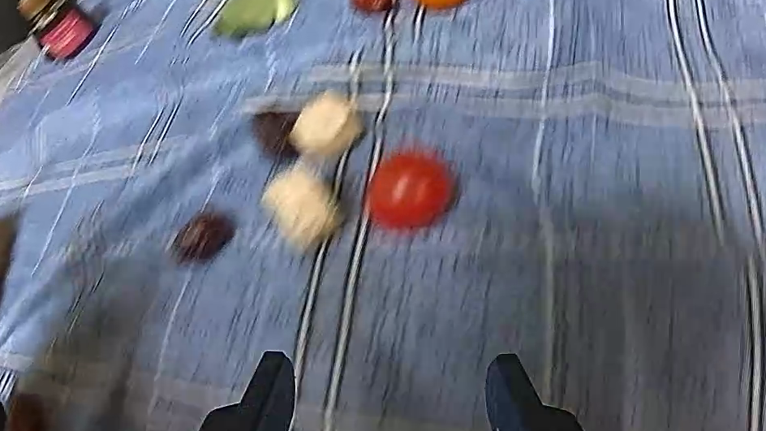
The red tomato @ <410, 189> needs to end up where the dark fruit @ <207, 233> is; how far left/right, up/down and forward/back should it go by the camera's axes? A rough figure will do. 9 cm left; 1 cm down; 4 cm forward
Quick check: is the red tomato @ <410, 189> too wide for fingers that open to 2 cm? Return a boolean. true
